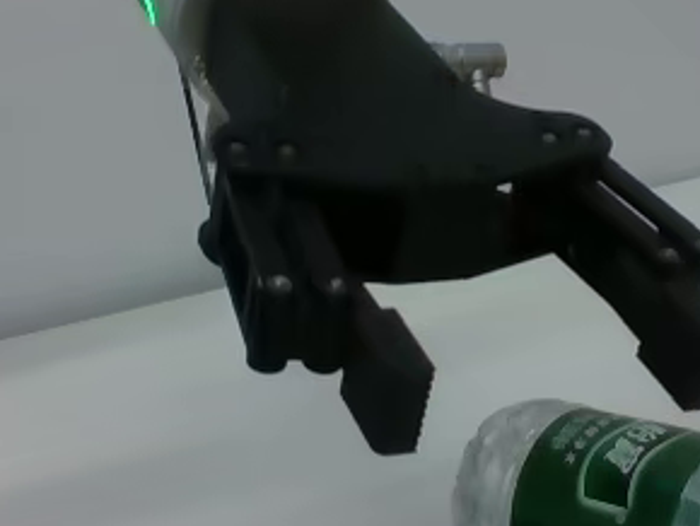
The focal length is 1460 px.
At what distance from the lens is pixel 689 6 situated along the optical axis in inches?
33.51

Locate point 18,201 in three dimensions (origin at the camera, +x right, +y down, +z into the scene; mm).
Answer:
(-182, -34, 812)

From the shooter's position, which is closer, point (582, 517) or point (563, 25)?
point (582, 517)

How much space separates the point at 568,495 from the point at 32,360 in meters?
0.426

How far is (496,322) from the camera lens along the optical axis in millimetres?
699

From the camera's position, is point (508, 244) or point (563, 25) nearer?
point (508, 244)

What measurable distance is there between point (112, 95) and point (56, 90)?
3.0cm

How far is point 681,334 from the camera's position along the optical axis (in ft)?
0.968

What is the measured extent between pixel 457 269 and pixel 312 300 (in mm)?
48

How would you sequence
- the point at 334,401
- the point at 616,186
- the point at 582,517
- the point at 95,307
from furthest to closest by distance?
the point at 95,307
the point at 334,401
the point at 582,517
the point at 616,186

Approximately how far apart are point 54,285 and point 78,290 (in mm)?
13

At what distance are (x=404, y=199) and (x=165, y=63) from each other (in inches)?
20.98

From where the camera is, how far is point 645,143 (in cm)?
87.0

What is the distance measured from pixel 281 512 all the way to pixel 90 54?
34.8cm

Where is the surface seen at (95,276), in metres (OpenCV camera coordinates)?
(-0.143, 0.007, 0.831)

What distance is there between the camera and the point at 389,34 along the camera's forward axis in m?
0.348

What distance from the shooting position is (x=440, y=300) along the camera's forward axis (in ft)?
2.432

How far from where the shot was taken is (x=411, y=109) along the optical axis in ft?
1.043

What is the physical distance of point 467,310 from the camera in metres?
0.722

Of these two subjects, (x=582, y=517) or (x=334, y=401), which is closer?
(x=582, y=517)

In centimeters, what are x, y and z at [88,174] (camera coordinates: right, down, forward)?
(-14.5, -4.9, 81.5)

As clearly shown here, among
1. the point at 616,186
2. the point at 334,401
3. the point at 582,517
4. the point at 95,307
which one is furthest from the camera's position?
the point at 95,307

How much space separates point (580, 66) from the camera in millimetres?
850
